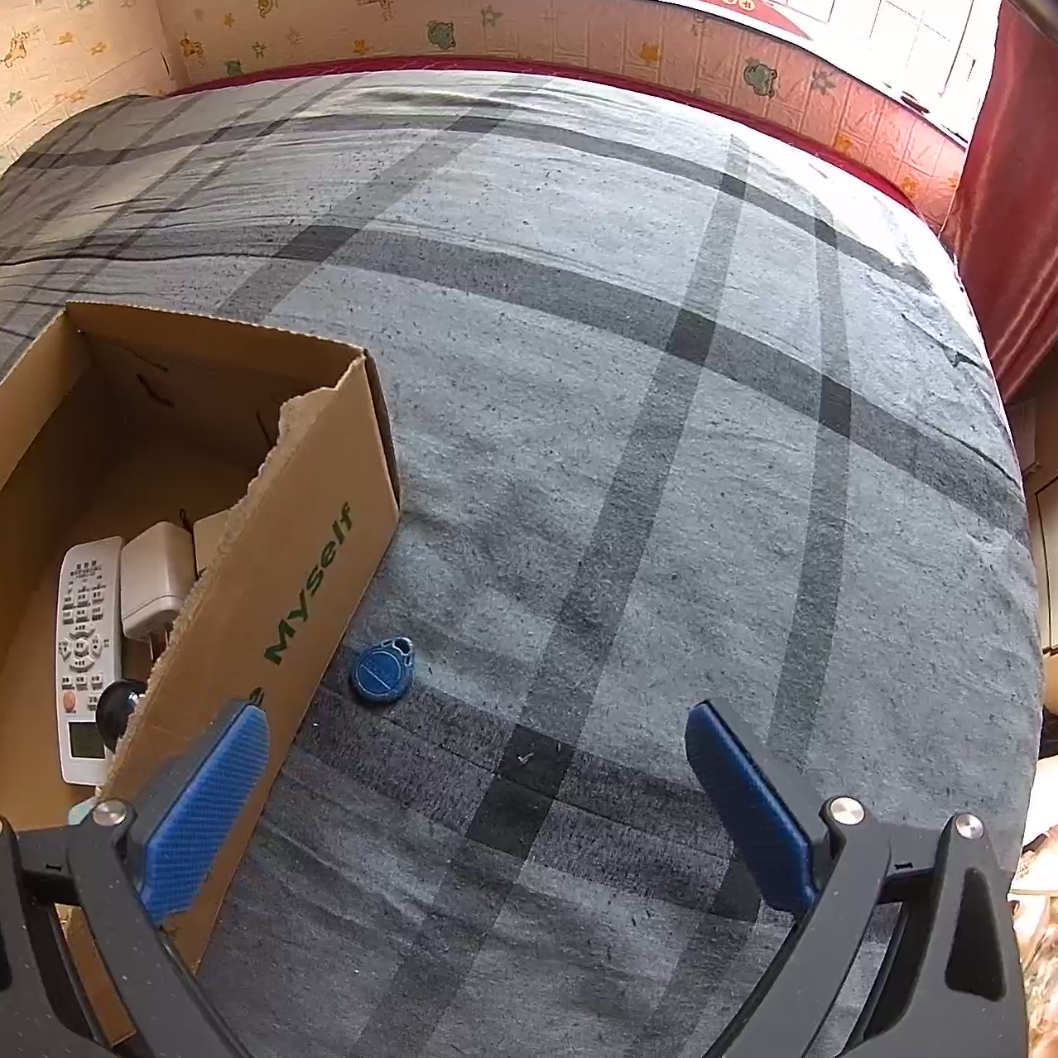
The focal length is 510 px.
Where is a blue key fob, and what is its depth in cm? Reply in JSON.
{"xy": [383, 670], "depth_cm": 22.1}
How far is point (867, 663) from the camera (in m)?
0.213
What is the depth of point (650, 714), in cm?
21.1
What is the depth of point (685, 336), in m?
0.303
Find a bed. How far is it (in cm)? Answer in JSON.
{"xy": [656, 396], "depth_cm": 28.2}
